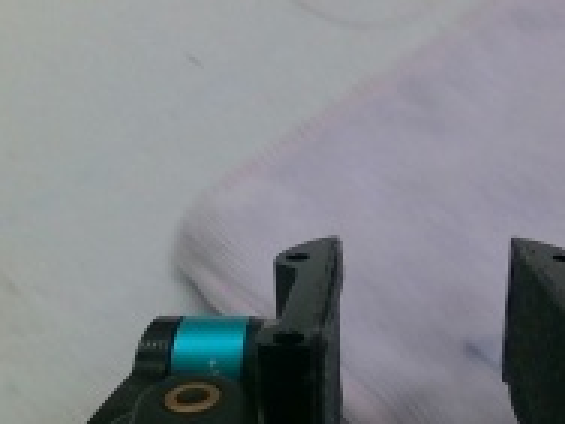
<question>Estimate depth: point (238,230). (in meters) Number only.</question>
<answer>0.169</answer>
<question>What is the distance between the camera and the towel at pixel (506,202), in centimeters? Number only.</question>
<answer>17.2</answer>
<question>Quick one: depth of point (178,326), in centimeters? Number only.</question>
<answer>8.7</answer>
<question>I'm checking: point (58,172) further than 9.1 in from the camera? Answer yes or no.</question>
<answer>no</answer>
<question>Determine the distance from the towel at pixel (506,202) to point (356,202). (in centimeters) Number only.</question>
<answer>4.1</answer>
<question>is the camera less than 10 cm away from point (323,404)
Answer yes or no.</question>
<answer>yes</answer>
